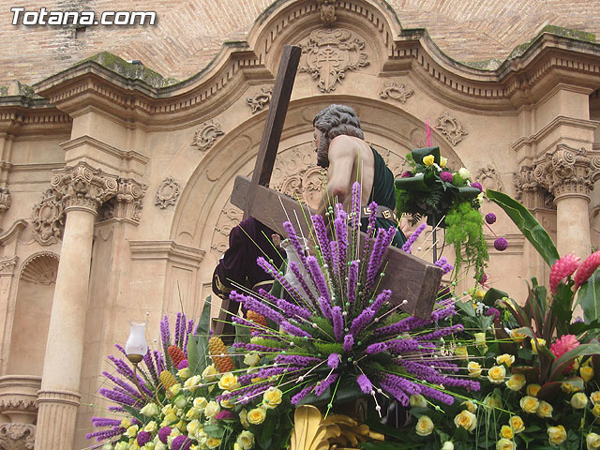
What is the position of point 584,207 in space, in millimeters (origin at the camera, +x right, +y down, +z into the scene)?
(3356, -205, 10852)

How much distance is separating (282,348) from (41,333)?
10487 millimetres

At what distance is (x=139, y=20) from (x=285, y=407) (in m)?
12.9

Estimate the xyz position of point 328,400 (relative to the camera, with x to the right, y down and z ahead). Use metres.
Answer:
(0.11, 0.68, 3.54)

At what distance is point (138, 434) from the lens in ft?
14.9

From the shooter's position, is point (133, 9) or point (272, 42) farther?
point (133, 9)

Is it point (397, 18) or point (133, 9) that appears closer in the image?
point (397, 18)

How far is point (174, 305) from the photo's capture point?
1242cm

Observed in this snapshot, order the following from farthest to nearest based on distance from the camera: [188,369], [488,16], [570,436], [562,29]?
[488,16]
[562,29]
[188,369]
[570,436]

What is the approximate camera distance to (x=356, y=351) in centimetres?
362

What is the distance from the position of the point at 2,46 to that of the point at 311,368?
14079mm

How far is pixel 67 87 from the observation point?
12.8m

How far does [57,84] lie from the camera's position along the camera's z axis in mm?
12805

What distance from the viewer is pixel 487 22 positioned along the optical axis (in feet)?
45.0

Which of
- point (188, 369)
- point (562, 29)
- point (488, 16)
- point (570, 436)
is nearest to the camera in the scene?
point (570, 436)

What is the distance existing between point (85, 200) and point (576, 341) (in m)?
9.64

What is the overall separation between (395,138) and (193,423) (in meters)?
9.06

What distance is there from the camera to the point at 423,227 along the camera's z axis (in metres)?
3.67

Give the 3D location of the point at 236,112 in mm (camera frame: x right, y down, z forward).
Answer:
(-886, -1582, 12883)

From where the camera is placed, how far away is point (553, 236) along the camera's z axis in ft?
36.8

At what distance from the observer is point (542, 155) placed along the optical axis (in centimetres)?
1129

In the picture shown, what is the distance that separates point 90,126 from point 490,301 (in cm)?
923
